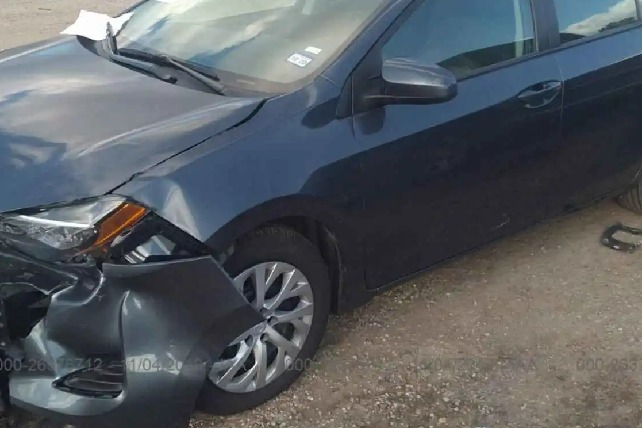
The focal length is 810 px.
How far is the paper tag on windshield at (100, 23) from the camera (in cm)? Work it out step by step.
Edges: (60, 33), (131, 13)
Real size: about 37.5 cm
Size in the image = sqrt((131 - 60)^2 + (33 - 13)^2) = 74 px
Distance = focal length * real size / size in the image = 810 * 37.5 / 74 = 410.5 cm
